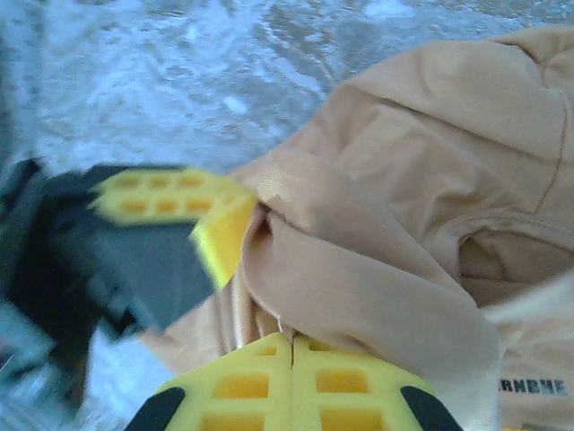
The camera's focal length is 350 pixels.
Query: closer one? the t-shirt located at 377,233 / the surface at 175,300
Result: the t-shirt located at 377,233
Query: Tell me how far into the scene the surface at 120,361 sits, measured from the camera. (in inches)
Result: 16.9 inches
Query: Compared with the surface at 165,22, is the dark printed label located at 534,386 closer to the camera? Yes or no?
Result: yes
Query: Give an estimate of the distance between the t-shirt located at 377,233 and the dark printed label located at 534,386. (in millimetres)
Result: 172 millimetres
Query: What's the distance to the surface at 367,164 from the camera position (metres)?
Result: 0.237 metres
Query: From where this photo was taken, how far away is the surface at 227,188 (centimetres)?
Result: 15.3 centimetres
